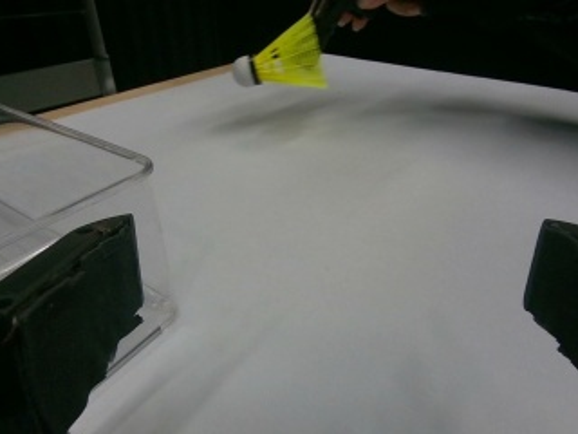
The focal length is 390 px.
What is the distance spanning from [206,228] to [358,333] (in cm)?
11.8

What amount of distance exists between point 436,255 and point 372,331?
7.4 centimetres

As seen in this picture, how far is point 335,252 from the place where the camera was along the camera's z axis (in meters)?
0.23

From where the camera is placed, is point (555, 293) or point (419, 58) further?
point (419, 58)

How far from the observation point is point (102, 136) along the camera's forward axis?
1.238 ft

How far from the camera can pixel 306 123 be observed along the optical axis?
410 millimetres

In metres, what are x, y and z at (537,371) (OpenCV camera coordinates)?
(0.107, 0.067, 0.166)

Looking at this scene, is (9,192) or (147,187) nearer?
(147,187)

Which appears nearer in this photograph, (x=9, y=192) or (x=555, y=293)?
(x=555, y=293)

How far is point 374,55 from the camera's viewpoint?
0.72 m

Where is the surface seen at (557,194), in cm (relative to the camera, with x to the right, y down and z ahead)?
(20.4, -1.7, 29.2)

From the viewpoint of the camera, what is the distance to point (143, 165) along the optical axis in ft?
0.48

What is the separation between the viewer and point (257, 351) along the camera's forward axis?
17.3 cm

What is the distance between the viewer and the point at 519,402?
155 millimetres

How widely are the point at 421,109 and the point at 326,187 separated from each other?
0.730ft

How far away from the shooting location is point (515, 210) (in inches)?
10.71

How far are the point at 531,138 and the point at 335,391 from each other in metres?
0.35

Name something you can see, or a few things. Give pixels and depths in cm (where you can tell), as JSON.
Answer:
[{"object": "shuttlecock", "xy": [282, 60], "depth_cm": 35.0}, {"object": "clear tray", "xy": [98, 149]}]
